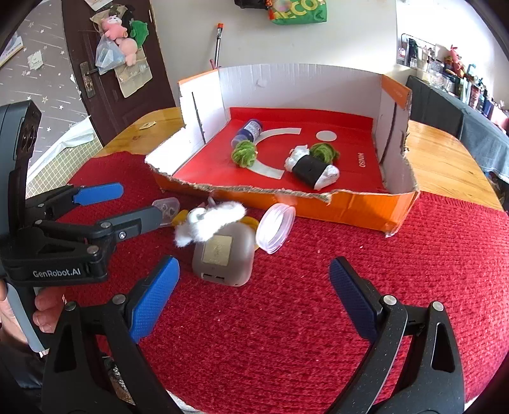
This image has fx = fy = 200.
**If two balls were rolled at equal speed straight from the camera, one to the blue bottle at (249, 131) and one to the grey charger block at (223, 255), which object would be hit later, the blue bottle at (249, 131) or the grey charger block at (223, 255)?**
the blue bottle

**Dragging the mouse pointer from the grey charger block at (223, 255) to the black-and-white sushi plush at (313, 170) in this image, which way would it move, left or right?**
right

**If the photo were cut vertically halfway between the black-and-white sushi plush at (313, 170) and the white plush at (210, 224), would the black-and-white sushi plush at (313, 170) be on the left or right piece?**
right

